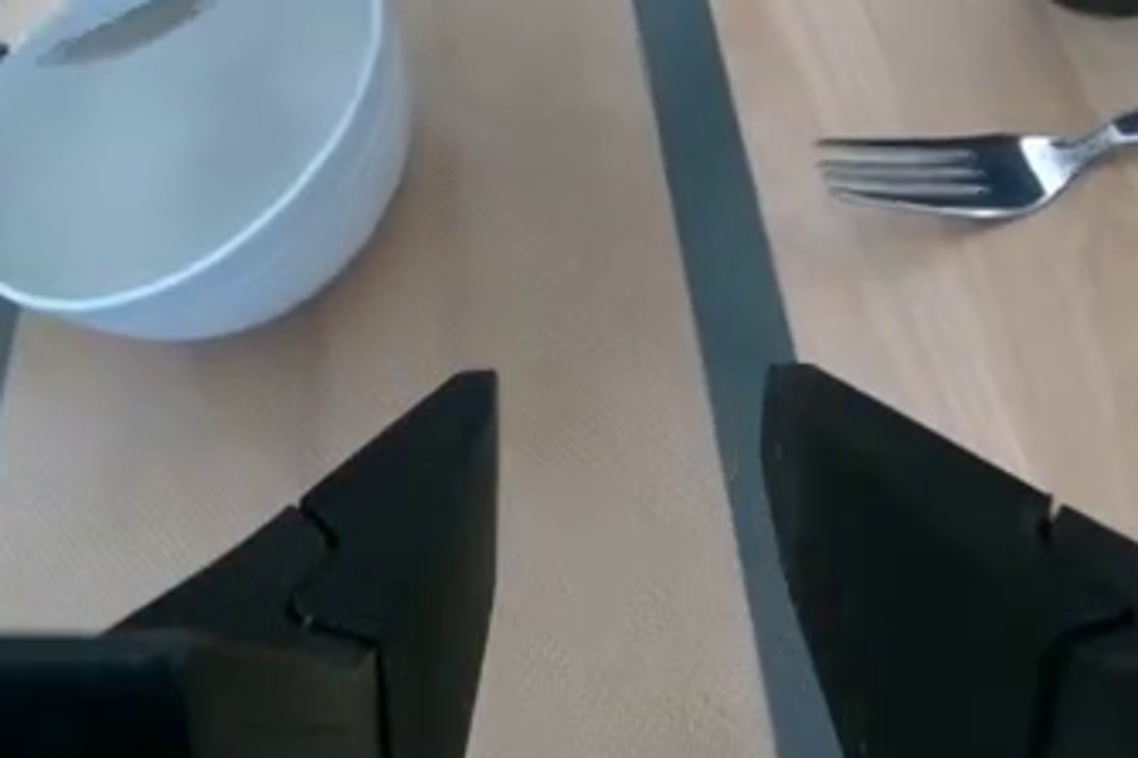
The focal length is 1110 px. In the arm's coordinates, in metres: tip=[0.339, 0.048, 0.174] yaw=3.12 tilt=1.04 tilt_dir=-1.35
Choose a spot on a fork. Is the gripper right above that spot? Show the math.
Fork: at (997, 175)
Going straight down, the gripper lands at: (872, 749)
Offset right in the picture ≈ 0.058 m
Offset up in the picture ≈ 0.136 m
Picture right, in the arm's axes = (cos(yaw), sin(yaw)) = (cos(3.12), sin(3.12)) = (-1.000, 0.022)
Picture up, in the arm's axes = (-sin(yaw), cos(yaw)) = (-0.022, -1.000)
Move = offset right × picture right + offset up × picture up = 0.058 × (-1.000, 0.022) + 0.136 × (-0.022, -1.000) = (-0.061, -0.135) m
Target = tip + move = (0.339, 0.048) + (-0.061, -0.135) = (0.278, -0.087) m
Length of the move = √((-0.061)² + (-0.135)²) = 0.148 m
Lined up (within 0.02 m)? 0.148 ≥ 0.02, so no
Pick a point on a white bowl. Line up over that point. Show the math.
White bowl: at (181, 168)
Going straight down, the gripper lands at: (872, 749)
Offset right in the picture ≈ -0.205 m
Offset up in the picture ≈ 0.203 m
Picture right, in the arm's axes = (cos(yaw), sin(yaw)) = (cos(3.12), sin(3.12)) = (-1.000, 0.022)
Picture up, in the arm's axes = (-sin(yaw), cos(yaw)) = (-0.022, -1.000)
Move = offset right × picture right + offset up × picture up = -0.205 × (-1.000, 0.022) + 0.203 × (-0.022, -1.000) = (0.201, -0.208) m
Target = tip + move = (0.339, 0.048) + (0.201, -0.208) = (0.540, -0.160) m
Length of the move = √(0.201² + (-0.208)²) = 0.289 m
Lined up already (within 0.02 m)? 0.289 ≥ 0.02, so no
